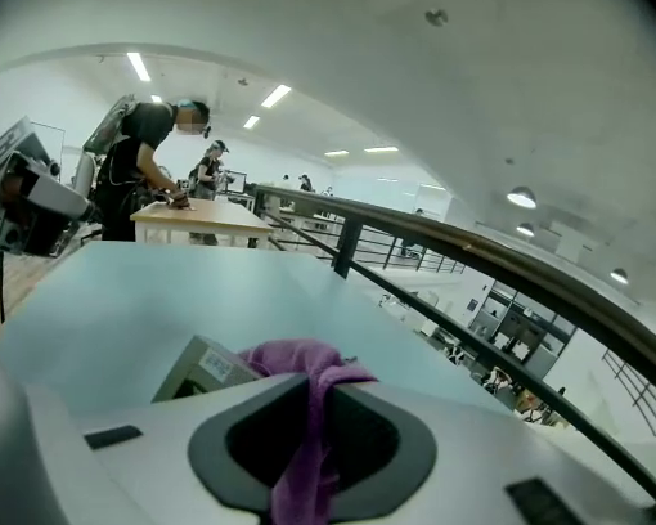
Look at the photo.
**Question:** Does the point at (165, 221) lie beyond 17in of the camera?
**Answer:** yes

**Question:** Depth of the point at (223, 283) from the viewer? Reply in plain English.
**Answer:** The point at (223, 283) lies at roughly 16.9in from the camera.

**Question:** which of the point at (179, 214) and the point at (452, 395) does the camera see from farther away
Reply in plain English.
**Answer:** Checking the point at (179, 214) against the point at (452, 395), the farther from the camera turns out to be the point at (179, 214).

**Question:** Along the viewing direction, how far away is the point at (257, 300)? Reply in plain English.
**Answer:** From the lens, the point at (257, 300) is about 16.4in away.

**Question:** depth from camera for the point at (180, 223)
Reply in plain English.
**Answer:** The distance between the camera and the point at (180, 223) comes out to 35.4in.

**Question:** Need depth of the point at (452, 158) from the camera. Reply in plain English.
**Answer:** The distance from the camera to the point at (452, 158) is 121.2in.

**Question:** What's the straight distance from the point at (452, 158) over to the point at (257, 300)? Reply in plain English.
**Answer:** The 3D distance between the point at (452, 158) and the point at (257, 300) comes to 162.8in.

**Question:** How much is the distance from the point at (179, 214) to the point at (452, 395)? Reply in plain English.
**Answer:** The estimated distance from the point at (452, 395) to the point at (179, 214) is 57.8in.

